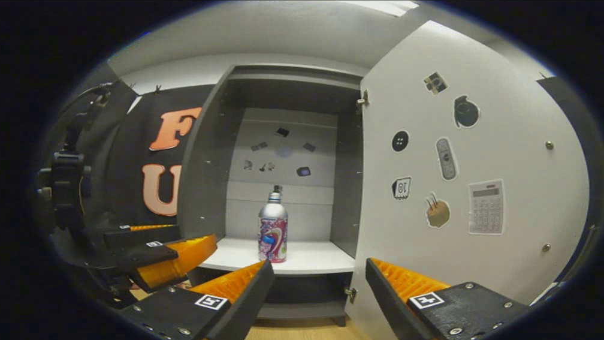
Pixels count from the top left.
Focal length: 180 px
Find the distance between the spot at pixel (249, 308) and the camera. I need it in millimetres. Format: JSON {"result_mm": 69}
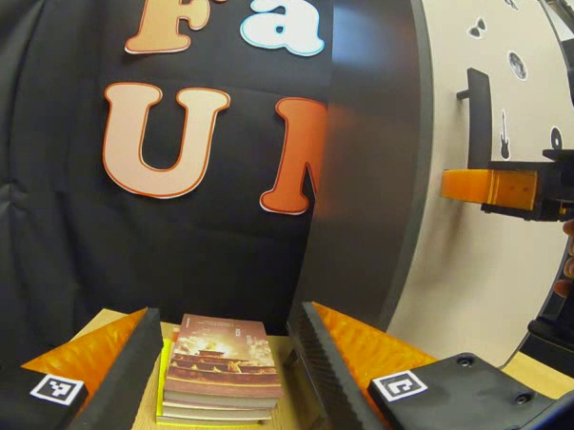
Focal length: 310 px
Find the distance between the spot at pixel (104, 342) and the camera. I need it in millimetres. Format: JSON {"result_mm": 103}
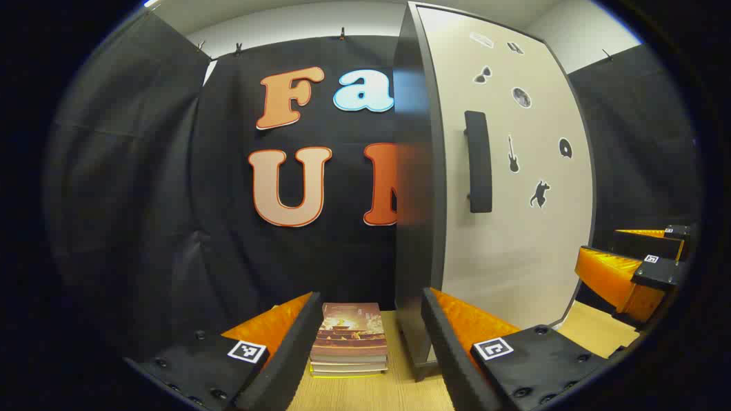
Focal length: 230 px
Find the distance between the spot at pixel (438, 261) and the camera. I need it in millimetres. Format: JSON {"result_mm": 284}
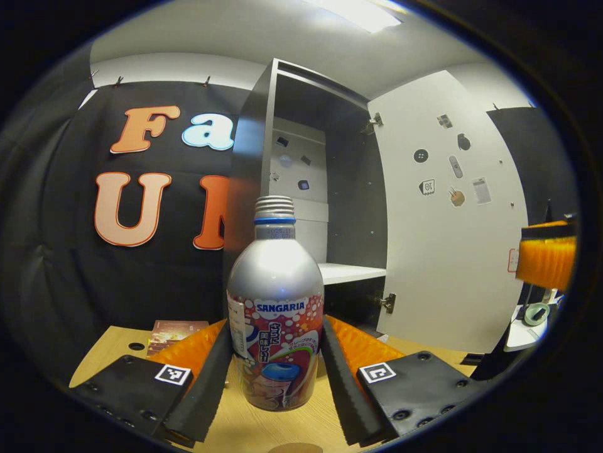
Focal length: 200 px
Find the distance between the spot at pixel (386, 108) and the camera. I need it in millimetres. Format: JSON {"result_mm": 484}
